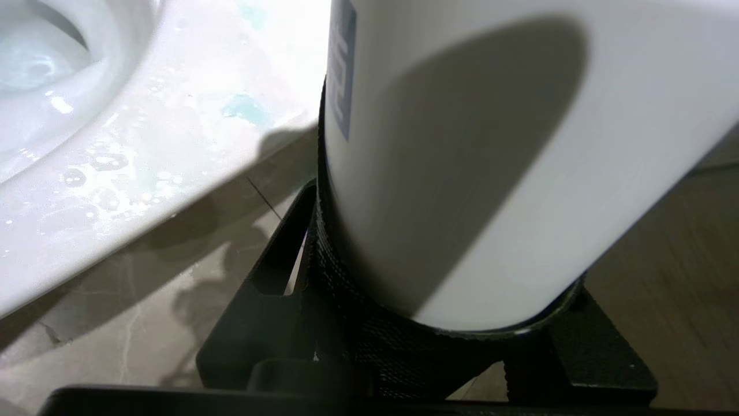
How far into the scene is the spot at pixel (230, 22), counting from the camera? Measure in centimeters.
Its depth is about 20.4 cm.
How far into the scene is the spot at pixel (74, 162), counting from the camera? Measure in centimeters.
Its depth is about 16.9 cm.
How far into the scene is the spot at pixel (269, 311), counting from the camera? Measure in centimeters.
Its depth is about 8.0 cm.
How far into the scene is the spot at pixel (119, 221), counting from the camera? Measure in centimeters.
Its depth is about 17.4 cm.
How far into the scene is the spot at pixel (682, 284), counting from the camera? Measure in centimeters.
Its depth is about 54.6 cm.
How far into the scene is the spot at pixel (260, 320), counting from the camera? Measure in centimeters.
Its depth is about 7.8 cm.
